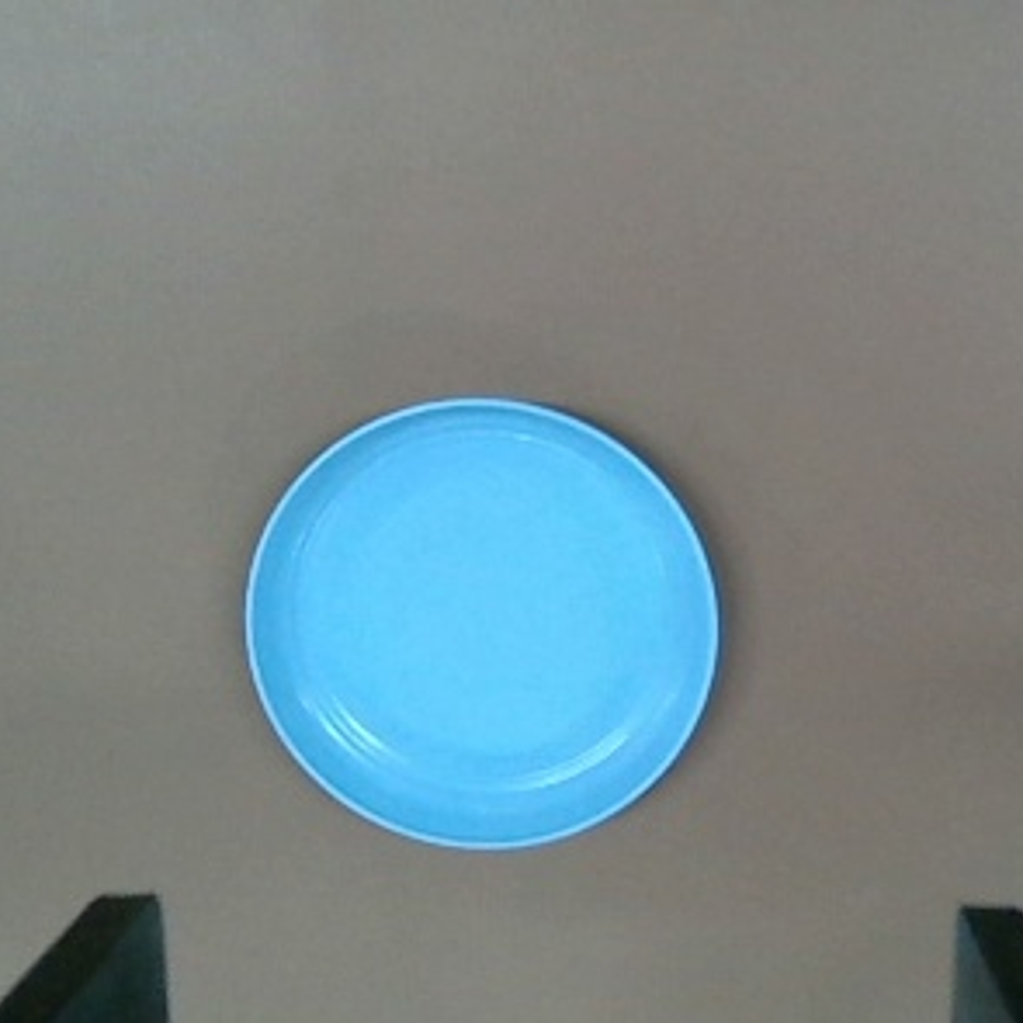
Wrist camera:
Operator: Give the depth of the blue plate relative to the camera.
Robot: The blue plate sits about 57.8 cm away.
Operator: check: width of the blue plate < 14 cm? Yes or no?
Robot: No
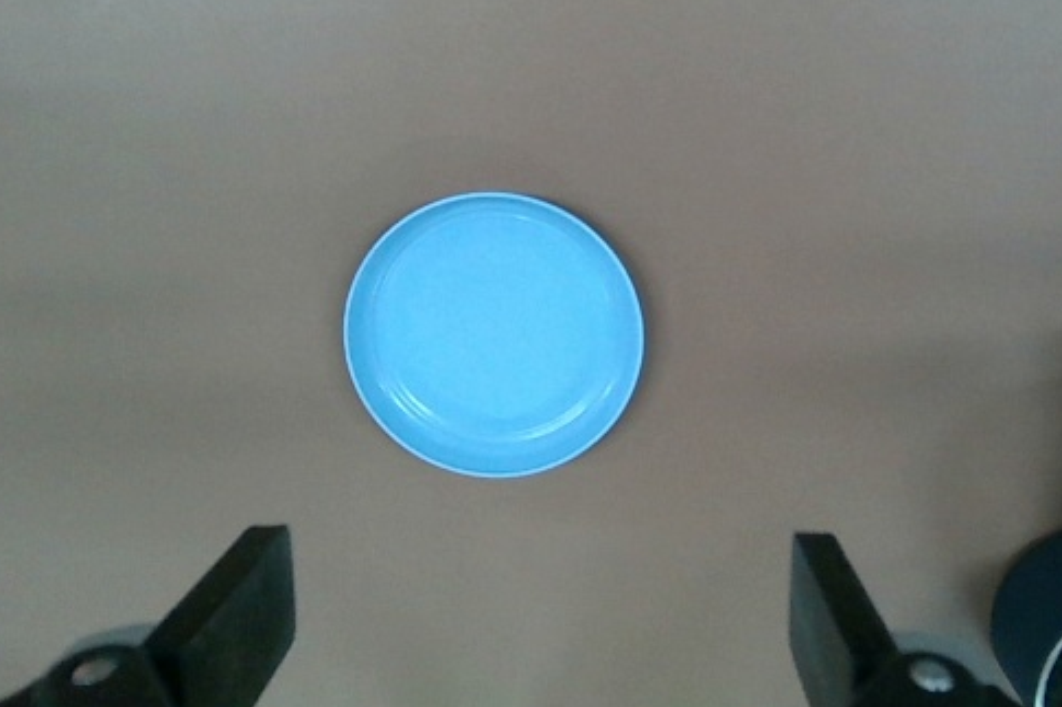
Operator: Give the depth of the blue plate relative to the camera.
Robot: The blue plate sits about 57.4 cm away.
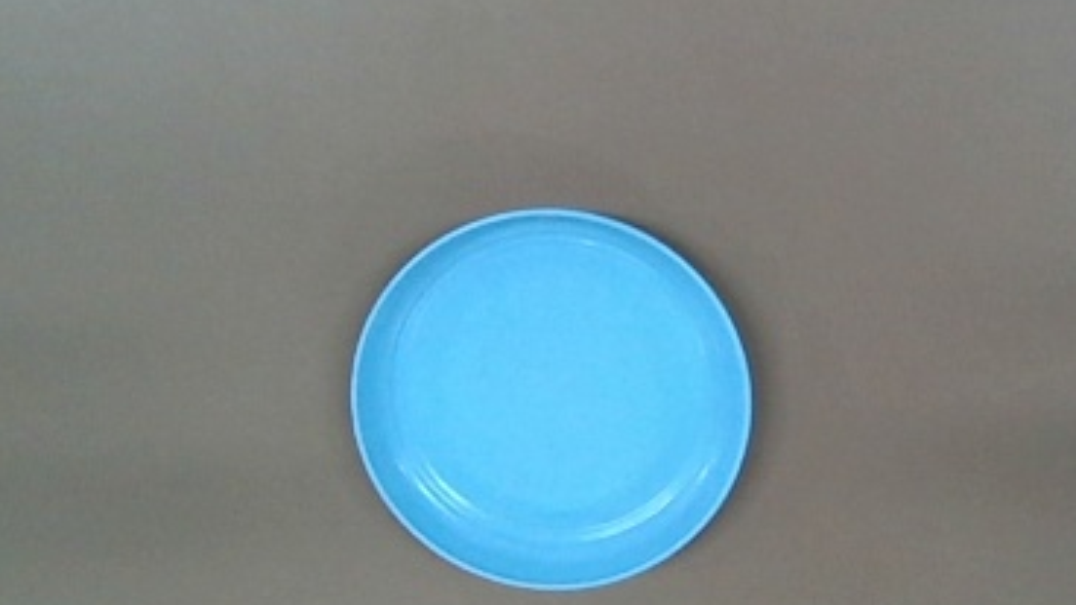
Operator: Give the depth of the blue plate at <554, 378> relative to the camera.
Robot: The blue plate at <554, 378> sits about 57.4 cm away.
